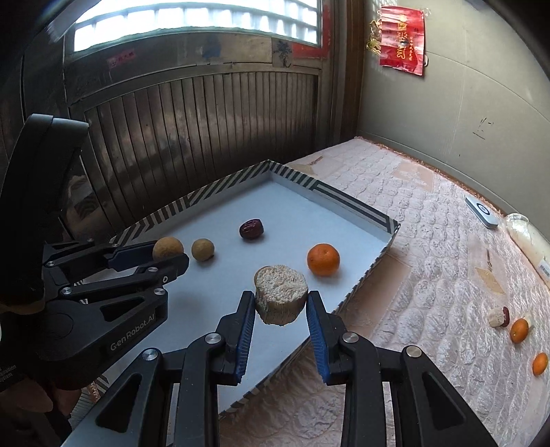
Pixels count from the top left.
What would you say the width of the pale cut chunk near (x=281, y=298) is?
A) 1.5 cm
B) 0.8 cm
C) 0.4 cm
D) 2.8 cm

D

